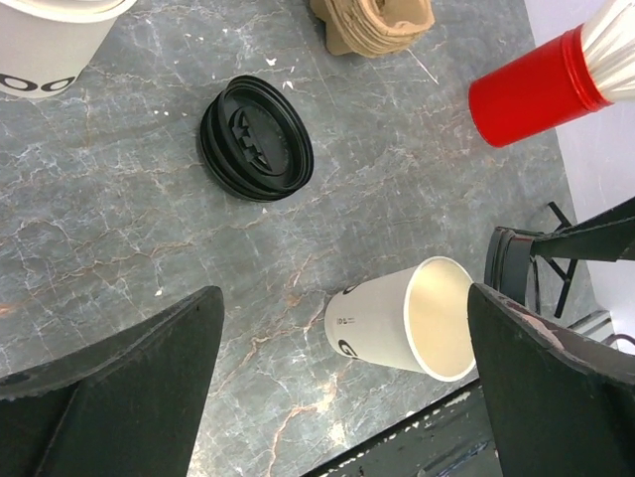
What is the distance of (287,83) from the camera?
1.314ft

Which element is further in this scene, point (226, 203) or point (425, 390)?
point (425, 390)

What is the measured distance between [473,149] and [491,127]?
0.04 metres

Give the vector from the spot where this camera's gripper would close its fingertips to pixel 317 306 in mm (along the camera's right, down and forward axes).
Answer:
(-9, 40, 227)

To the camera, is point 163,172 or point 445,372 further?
point 163,172

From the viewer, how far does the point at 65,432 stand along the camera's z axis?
0.225 ft

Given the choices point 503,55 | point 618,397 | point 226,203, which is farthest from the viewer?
point 503,55

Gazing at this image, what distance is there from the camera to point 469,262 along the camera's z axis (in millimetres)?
520

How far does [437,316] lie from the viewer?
0.34 metres

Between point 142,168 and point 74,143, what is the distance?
0.139 feet

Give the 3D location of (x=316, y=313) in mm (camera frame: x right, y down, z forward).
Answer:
(0, 65, 374)

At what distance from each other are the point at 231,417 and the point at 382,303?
13.7 cm

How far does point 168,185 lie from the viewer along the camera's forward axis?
0.32m

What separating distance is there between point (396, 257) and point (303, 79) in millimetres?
200

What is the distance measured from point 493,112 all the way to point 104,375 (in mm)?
593

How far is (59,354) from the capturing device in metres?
0.26

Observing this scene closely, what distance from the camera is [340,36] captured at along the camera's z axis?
0.41m

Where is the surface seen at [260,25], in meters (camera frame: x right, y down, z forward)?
(-0.051, -0.195, 0.396)

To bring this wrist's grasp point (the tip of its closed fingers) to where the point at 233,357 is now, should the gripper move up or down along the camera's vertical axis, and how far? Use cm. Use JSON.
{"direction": "down", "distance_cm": 6.9}

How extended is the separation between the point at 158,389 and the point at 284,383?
0.26 metres

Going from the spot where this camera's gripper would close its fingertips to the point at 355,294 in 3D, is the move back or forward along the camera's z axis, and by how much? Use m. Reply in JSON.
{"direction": "forward", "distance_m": 0.199}

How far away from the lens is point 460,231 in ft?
1.71

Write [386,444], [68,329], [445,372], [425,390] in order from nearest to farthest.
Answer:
[68,329] → [445,372] → [386,444] → [425,390]

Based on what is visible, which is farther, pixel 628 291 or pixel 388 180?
pixel 628 291

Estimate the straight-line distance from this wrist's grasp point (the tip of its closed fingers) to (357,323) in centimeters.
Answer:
19.0

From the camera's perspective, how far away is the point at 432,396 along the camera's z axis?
0.44 meters

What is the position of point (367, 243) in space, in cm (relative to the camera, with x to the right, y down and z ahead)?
(5.1, 0.5, 42.5)
